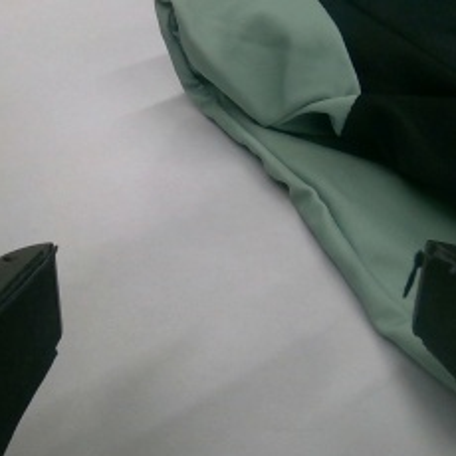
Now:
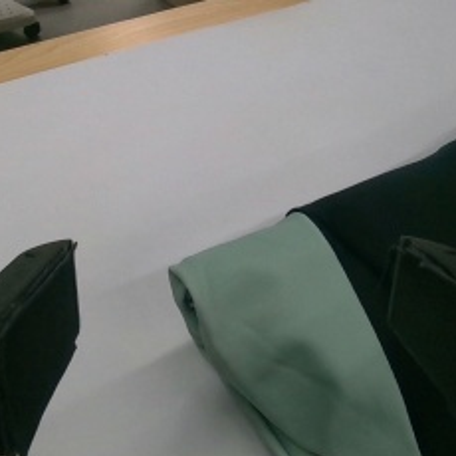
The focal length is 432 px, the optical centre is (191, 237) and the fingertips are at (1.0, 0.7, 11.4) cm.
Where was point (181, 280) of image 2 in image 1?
[166, 2]
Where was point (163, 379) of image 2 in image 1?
[152, 120]
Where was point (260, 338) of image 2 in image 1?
[227, 26]
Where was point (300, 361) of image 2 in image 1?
[260, 33]
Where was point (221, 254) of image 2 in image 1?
out of view
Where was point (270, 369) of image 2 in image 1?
[236, 47]
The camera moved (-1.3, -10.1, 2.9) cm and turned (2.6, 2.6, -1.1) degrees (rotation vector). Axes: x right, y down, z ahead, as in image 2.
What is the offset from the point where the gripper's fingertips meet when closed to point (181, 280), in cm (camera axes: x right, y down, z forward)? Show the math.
Match in image 1: (166, 2)
Lens distortion: small
With the camera's turn undone = (166, 2) rotated by (-2.6, -2.6, 1.1) degrees = (151, 25)
Shift in y = 25 - 280 = -255 px
Pixels from centre = 25 - 237 = -212 px
Depth = (focal length × move down - pixels from centre × move ahead) / shift = (432 × (-10.1) - (-212) × 2.9) / (-255) = (-4363.2 - (-614.8)) / (-255) = -3748.4 / (-255) = 14.7 cm
Right of the camera = (x - centre x) × depth / focal length = (181 - 191) × 14.7 / 432 = -0.3 cm
Down from the camera = (y - centre y) × depth / focal length = (280 - 237) × 14.7 / 432 = 1.5 cm
Offset = (right, down, depth) - fingertips = (-0.3, 1.5, 14.7) - (1.0, 0.7, 11.4) = (-1.3, 0.8, 3.3) cm
Is that point where the fingertips would close? no
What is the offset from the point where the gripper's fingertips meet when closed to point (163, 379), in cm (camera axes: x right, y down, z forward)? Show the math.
Match in image 1: (152, 120)
Lens distortion: small
With the camera's turn undone = (152, 120) rotated by (-2.6, -2.6, 1.1) degrees = (135, 139)
Shift in y = 139 - 379 = -240 px
Pixels from centre = 139 - 237 = -98 px
Depth = (focal length × move down - pixels from centre × move ahead) / shift = (432 × (-10.1) - (-98) × 2.9) / (-240) = (-4363.2 - (-284.2)) / (-240) = -4079 / (-240) = 17.0 cm
Right of the camera = (x - centre x) × depth / focal length = (163 - 191) × 17.0 / 432 = -1.1 cm
Down from the camera = (y - centre y) × depth / focal length = (379 - 237) × 17.0 / 432 = 5.6 cm
Offset = (right, down, depth) - fingertips = (-1.1, 5.6, 17.0) - (1.0, 0.7, 11.4) = (-2.1, 4.9, 5.6) cm
Is that point where the fingertips would close? no
